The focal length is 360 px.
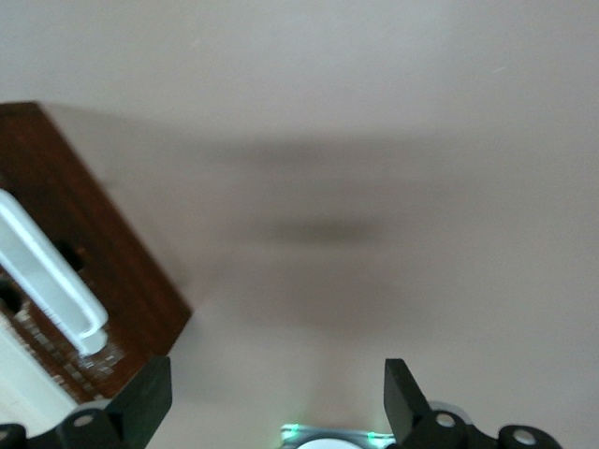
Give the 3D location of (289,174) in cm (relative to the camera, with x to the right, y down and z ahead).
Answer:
(-1.6, -7.0, 45.8)

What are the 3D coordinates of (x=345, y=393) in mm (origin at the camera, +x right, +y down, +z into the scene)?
(74, 278, 615)

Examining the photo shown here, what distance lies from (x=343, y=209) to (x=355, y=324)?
0.189 metres

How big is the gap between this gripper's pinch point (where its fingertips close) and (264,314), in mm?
407

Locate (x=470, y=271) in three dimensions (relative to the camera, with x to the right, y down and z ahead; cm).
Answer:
(22.8, 5.7, 49.1)

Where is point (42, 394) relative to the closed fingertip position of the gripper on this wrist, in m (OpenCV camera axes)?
(-0.224, 0.098, 0.165)

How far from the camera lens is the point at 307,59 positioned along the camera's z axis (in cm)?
39.9

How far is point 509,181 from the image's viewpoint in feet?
1.419

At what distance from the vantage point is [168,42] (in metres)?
0.406

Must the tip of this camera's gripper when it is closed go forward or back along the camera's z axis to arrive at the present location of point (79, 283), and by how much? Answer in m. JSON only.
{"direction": "forward", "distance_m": 0.199}

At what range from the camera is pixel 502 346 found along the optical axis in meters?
0.539

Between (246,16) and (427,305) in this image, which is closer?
(246,16)

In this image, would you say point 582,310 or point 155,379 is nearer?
point 155,379

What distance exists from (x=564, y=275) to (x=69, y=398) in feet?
1.954

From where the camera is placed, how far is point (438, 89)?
0.398 metres

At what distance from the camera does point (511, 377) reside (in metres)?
0.563

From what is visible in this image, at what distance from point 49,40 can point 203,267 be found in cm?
33.3

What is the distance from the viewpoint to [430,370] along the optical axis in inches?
22.57

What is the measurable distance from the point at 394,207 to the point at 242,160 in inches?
7.91

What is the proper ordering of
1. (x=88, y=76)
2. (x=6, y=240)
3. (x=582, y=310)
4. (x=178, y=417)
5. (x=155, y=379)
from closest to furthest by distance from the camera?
(x=155, y=379)
(x=6, y=240)
(x=88, y=76)
(x=582, y=310)
(x=178, y=417)

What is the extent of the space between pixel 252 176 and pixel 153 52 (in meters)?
0.179

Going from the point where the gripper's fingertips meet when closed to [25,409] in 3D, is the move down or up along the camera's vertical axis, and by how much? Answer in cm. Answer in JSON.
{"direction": "down", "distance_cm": 10.4}

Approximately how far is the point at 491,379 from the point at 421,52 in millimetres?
494

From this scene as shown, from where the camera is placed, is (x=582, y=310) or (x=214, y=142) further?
(x=582, y=310)

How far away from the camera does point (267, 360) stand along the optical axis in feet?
1.976

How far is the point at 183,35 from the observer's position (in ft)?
1.316

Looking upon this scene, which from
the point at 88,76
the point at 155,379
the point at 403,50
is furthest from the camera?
the point at 88,76
